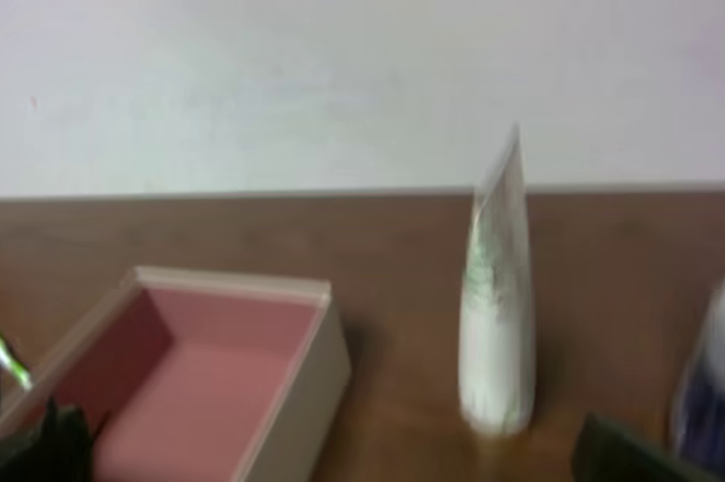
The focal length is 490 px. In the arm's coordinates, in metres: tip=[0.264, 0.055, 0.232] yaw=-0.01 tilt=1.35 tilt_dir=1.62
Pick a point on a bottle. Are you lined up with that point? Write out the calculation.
Bottle: pixel (496, 345)
Spot straight below the gripper: below the image
Offset right in the image ~ 0.064 m
Offset up in the image ~ 0.140 m
Image right, in the arm's axes = (cos(yaw), sin(yaw)) = (cos(-0.01), sin(-0.01)) = (1.000, -0.010)
Image up, in the arm's axes = (-sin(yaw), cos(yaw)) = (0.010, 1.000)
Move = offset right * image right + offset up * image up = 0.064 * (1.000, -0.010) + 0.140 * (0.010, 1.000) = (0.065, 0.139) m
Goal = tip + move = (0.264, 0.055) + (0.065, 0.139) = (0.329, 0.194) m
Distance to move = sqrt(0.065**2 + 0.139**2) = 0.153 m
Lined up (within 0.02 m)? 0.153 >= 0.02, so no
